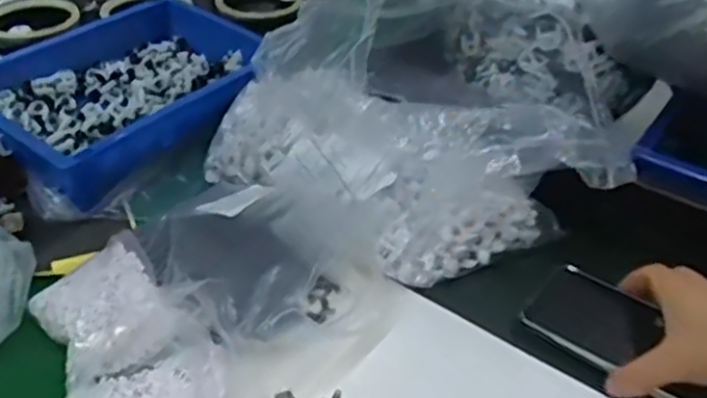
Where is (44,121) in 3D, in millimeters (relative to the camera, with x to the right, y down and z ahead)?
(-317, -79, 710)

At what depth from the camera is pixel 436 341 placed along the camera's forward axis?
1.808 feet

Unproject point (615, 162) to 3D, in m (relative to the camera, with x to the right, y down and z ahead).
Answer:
(0.201, -0.028, 0.564)

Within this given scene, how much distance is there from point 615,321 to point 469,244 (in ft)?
0.404

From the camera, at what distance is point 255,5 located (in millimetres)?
1001

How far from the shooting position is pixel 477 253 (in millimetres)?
599

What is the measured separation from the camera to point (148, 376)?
50.0cm

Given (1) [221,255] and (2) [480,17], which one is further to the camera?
(2) [480,17]

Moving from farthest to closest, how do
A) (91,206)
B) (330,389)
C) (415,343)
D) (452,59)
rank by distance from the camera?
(452,59), (91,206), (415,343), (330,389)

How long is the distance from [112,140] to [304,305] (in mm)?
252

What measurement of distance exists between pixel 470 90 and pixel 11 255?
0.439 meters

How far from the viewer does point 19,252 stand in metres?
0.525

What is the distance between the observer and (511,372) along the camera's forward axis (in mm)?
534

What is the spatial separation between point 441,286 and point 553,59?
23.9 cm

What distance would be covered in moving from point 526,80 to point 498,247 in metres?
0.166

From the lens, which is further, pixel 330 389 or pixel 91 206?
pixel 91 206

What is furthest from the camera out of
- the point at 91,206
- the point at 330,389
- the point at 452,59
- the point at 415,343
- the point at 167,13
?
the point at 167,13

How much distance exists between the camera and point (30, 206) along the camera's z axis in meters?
0.651

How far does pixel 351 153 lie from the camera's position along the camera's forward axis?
0.581 meters

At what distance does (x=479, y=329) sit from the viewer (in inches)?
21.84

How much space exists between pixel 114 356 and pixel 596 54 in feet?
1.548

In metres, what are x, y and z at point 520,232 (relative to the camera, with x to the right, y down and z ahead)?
(0.142, 0.029, 0.618)

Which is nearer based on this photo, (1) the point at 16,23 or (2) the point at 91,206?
(2) the point at 91,206
